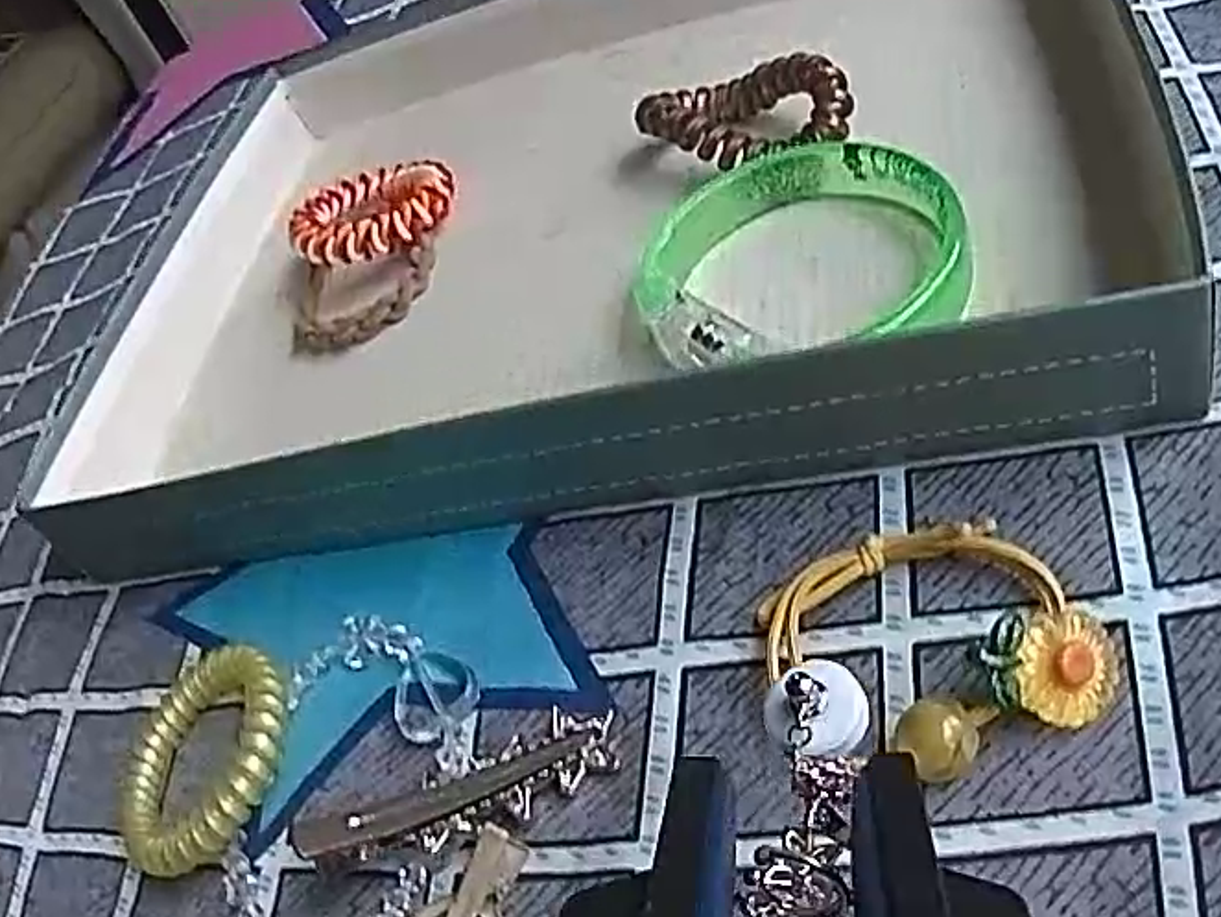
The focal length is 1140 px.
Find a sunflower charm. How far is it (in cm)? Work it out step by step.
Pixel: (1054, 668)
Edge pixels: (1043, 610), (1056, 727)
Span in pixels = sqrt((1056 - 1043)**2 + (727 - 610)**2) = 118 px
Physical span ~ 1.9 cm
Distance = focal length * physical span / span in pixels = 1140 * 1.9 / 118 = 18.4 cm
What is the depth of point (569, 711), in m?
0.21
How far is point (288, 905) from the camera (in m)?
0.20
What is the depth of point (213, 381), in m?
0.32
